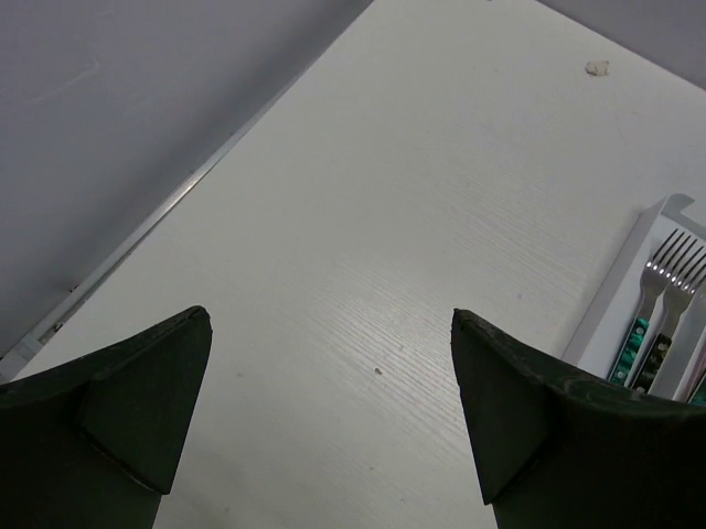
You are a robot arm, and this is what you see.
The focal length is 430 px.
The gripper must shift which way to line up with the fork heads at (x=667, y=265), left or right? right
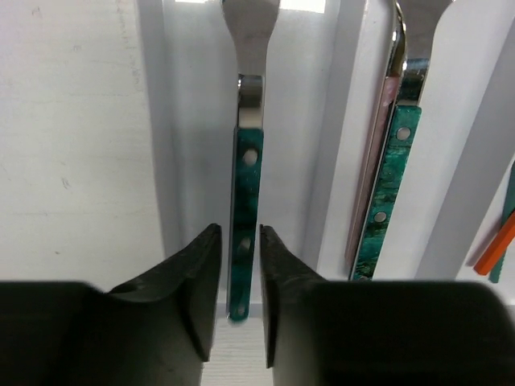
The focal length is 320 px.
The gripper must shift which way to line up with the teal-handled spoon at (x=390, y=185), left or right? right
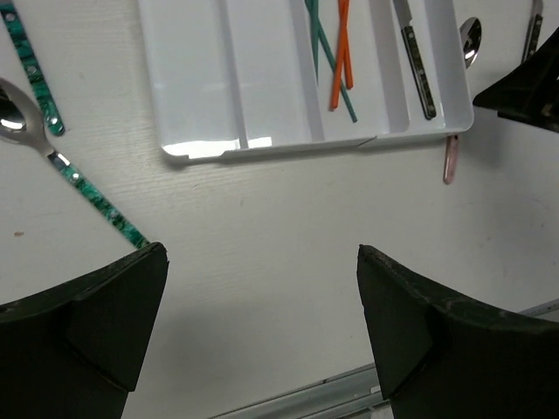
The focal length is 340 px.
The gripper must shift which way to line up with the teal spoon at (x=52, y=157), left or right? left
